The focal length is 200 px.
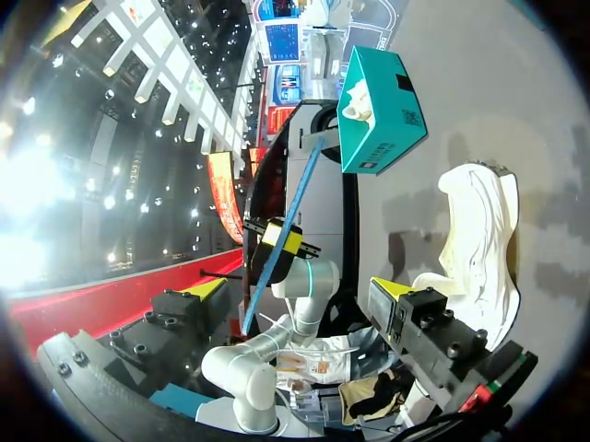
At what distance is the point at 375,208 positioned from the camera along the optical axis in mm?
748

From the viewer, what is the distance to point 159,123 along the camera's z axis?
4.367 m

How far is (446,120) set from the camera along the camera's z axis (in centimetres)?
27.8

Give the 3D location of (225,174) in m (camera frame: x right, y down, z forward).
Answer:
(-2.442, -1.305, 6.265)

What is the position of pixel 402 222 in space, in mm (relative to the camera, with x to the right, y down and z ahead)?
(312, 28, 520)

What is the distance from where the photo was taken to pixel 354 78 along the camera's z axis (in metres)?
0.530

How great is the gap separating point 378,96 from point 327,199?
2317 mm

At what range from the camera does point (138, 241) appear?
3988 millimetres

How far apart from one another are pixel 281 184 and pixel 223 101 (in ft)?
20.854

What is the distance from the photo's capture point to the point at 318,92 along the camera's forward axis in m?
5.609

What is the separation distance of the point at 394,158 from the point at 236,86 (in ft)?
28.246

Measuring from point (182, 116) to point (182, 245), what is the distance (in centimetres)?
437.0

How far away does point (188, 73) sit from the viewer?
4.741 meters

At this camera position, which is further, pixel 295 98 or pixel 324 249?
pixel 295 98

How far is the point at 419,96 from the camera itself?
1.150 feet

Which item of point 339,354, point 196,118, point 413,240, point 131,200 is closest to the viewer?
point 413,240

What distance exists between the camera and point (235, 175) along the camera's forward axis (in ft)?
22.252

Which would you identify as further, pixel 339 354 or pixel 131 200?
pixel 131 200

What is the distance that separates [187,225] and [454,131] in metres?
6.852

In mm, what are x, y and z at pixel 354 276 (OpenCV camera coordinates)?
(800, 893, 2550)

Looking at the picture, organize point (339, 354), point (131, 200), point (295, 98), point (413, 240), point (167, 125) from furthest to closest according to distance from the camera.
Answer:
1. point (295, 98)
2. point (167, 125)
3. point (131, 200)
4. point (339, 354)
5. point (413, 240)

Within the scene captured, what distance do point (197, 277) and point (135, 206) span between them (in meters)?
3.186
